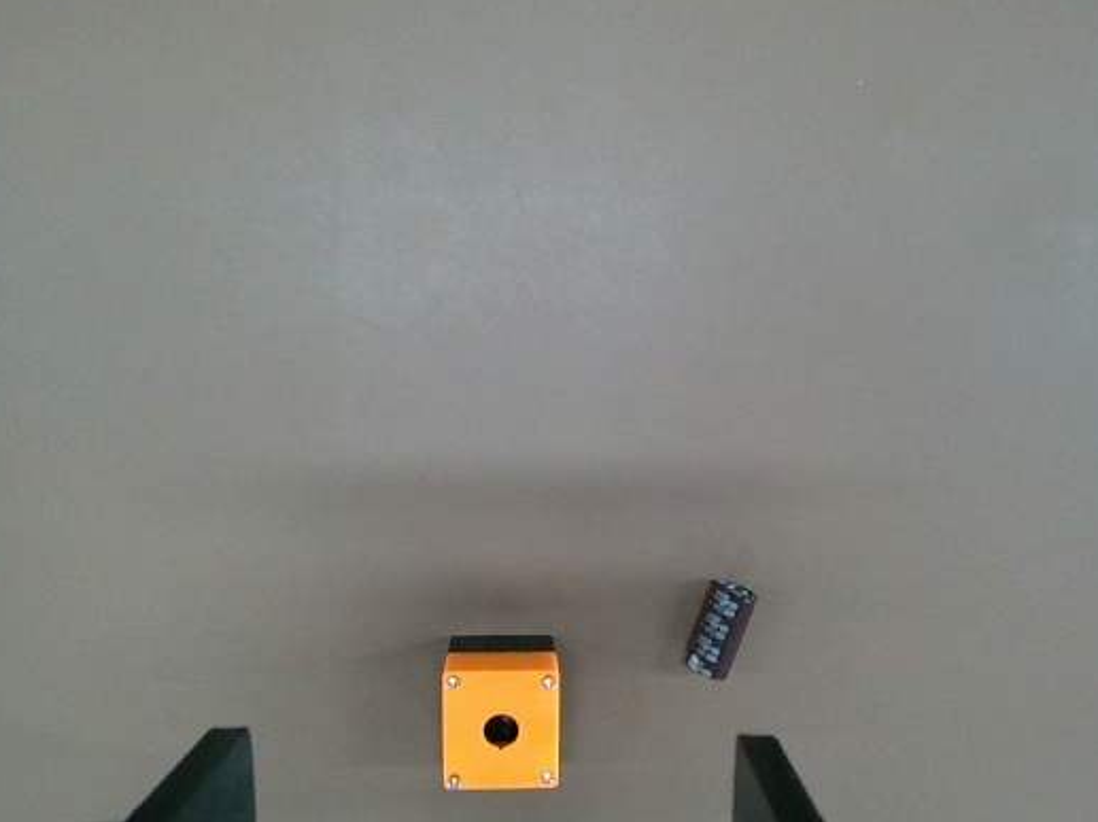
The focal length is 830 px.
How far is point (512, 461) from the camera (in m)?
0.545
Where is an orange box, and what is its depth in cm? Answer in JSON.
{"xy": [500, 680], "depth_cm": 50.4}
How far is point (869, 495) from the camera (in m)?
0.561
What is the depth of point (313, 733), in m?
0.562
